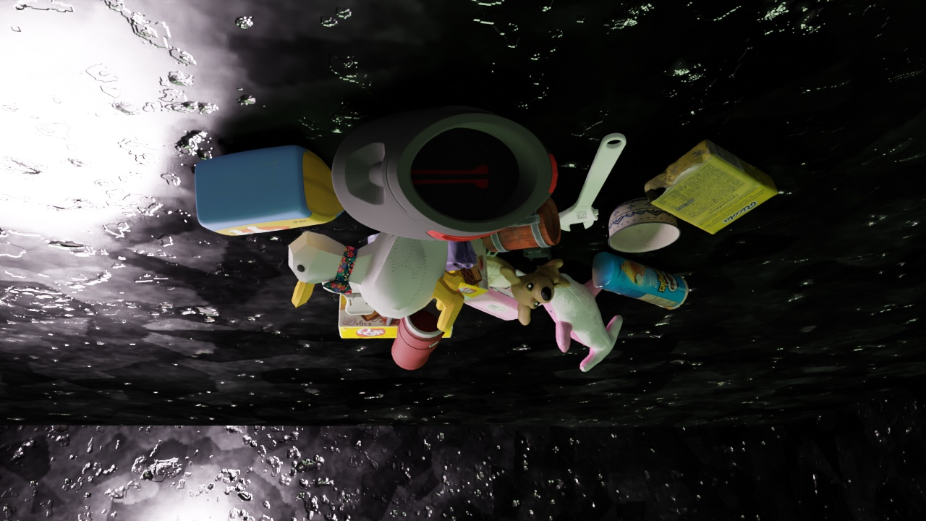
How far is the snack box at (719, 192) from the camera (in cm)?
99.7
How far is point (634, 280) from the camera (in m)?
1.291
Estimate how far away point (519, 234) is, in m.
1.022
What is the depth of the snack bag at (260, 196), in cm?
96.6
